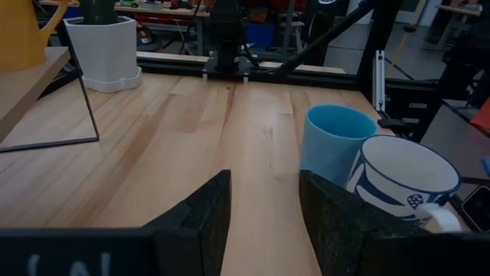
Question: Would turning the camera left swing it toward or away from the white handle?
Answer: away from

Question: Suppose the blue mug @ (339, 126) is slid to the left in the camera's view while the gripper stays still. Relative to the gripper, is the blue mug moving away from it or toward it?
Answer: toward it

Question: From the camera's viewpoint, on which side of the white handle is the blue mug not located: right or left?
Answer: right

